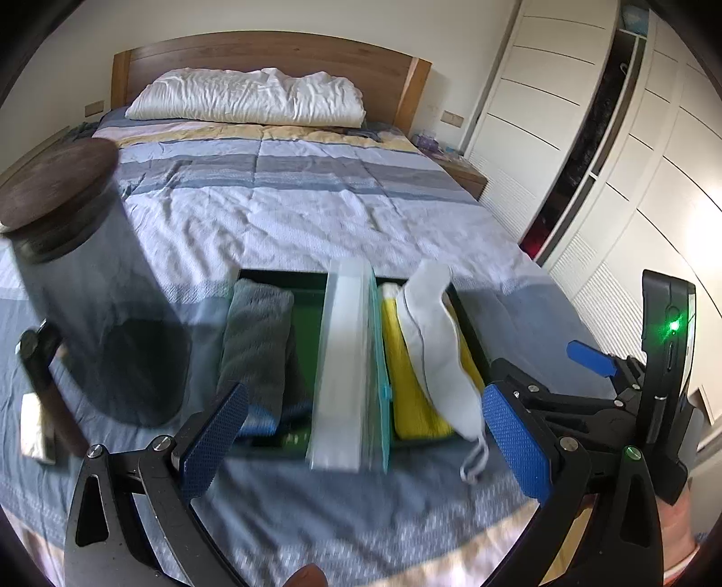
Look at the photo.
Compare the depth of point 447,311 and point 333,252; which is closer to the camera?
Point 447,311
Say the depth of point 244,197.
51.8 cm
I want to know how far point 395,522 is from the camera.
19.4 cm
